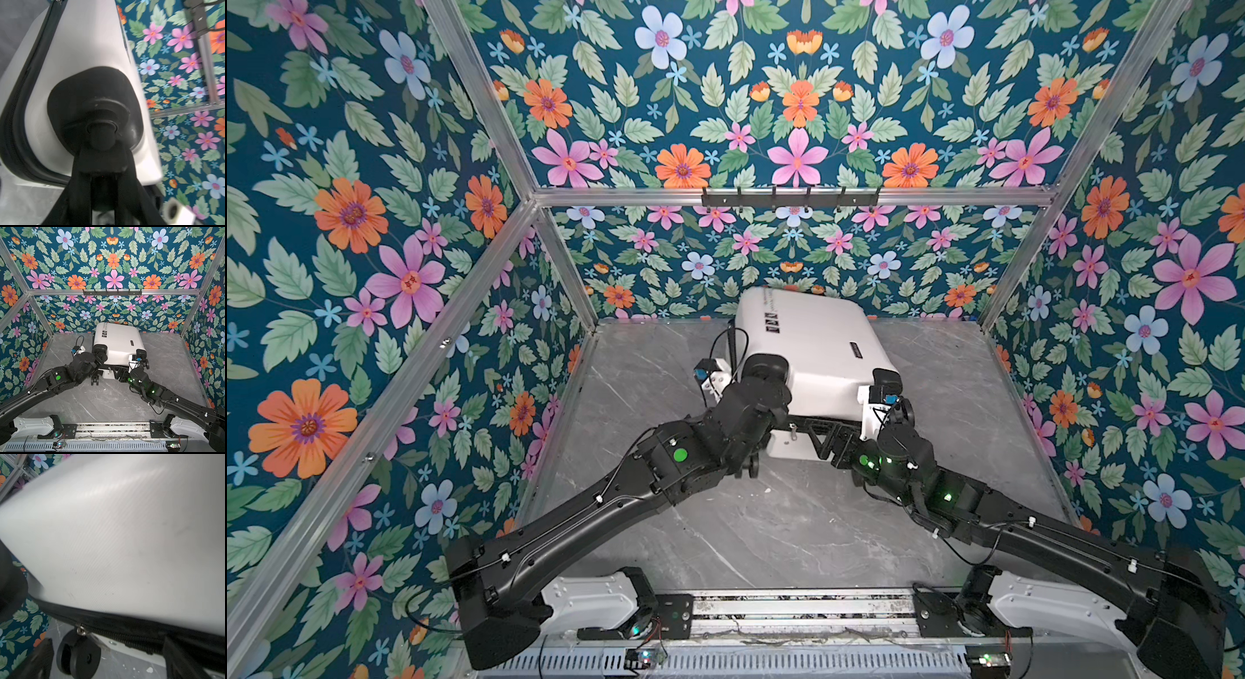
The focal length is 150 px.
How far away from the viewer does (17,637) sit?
61.6 cm

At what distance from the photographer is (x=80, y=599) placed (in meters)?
0.118

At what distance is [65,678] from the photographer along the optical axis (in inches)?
16.95

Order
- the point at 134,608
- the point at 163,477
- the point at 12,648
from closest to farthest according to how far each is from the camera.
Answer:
1. the point at 163,477
2. the point at 134,608
3. the point at 12,648

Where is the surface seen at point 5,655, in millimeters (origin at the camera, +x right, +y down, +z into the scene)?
(-432, 335, 583)

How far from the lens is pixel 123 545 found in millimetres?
64

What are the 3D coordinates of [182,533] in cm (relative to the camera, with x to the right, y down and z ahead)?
(2.5, -1.1, 5.3)

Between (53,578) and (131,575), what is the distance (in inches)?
2.77

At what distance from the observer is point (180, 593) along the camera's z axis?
7.0cm

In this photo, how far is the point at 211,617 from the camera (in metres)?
0.073

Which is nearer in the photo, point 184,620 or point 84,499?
point 84,499

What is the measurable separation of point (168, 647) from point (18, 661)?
754 millimetres

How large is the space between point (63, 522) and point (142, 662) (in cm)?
32.1

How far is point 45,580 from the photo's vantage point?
125mm

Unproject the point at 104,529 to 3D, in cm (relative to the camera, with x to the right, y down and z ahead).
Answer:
(-0.3, -1.5, 6.3)

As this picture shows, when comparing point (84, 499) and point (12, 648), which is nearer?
point (84, 499)

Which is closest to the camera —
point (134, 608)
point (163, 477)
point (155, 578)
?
point (163, 477)

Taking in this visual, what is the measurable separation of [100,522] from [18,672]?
7.3 cm

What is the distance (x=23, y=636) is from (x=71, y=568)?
0.710 metres

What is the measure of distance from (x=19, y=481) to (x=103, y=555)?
787 millimetres

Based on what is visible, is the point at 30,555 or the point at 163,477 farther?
the point at 30,555

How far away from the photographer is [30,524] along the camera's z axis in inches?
3.27

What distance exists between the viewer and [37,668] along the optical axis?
0.246 feet
